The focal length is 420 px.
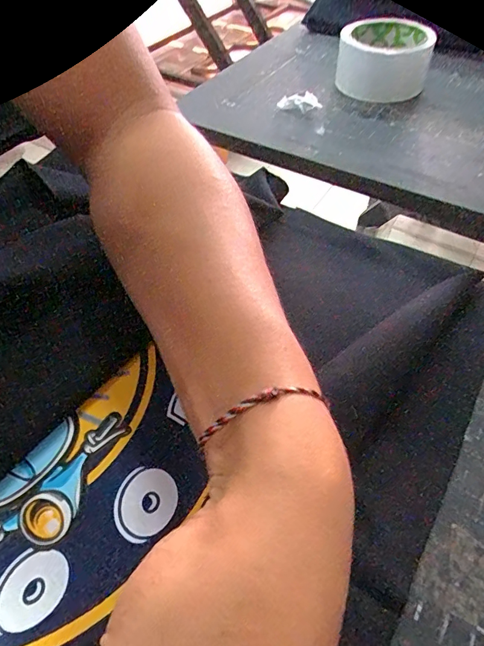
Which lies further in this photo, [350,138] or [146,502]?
[350,138]

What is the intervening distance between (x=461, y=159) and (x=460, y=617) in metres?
0.353

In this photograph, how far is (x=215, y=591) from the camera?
99 millimetres

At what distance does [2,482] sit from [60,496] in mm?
31

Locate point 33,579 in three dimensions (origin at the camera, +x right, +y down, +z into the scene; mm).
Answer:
(-85, 105, 172)

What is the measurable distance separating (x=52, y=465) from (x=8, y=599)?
0.180ft

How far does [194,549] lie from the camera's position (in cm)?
10.8

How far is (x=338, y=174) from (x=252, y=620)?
1.152 feet

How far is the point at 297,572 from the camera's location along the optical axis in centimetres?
10.3

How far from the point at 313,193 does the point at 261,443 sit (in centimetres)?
33.3

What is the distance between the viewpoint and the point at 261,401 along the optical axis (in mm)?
132

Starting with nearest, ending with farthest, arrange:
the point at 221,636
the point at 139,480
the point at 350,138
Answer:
the point at 221,636
the point at 139,480
the point at 350,138

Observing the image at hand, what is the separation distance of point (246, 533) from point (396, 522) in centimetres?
10.9

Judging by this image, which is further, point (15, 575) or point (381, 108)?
point (381, 108)

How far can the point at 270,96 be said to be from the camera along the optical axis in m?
0.455

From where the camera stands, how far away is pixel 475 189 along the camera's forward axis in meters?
0.412

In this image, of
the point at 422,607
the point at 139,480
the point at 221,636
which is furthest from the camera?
the point at 139,480

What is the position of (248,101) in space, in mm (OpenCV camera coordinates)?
(7, -243, 459)

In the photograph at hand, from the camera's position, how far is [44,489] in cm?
19.4

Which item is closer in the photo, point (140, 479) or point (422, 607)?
point (422, 607)

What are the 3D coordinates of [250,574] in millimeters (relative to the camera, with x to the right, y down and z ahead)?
(2, 60, 100)

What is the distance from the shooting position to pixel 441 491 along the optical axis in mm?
193

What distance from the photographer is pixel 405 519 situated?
18.6 cm
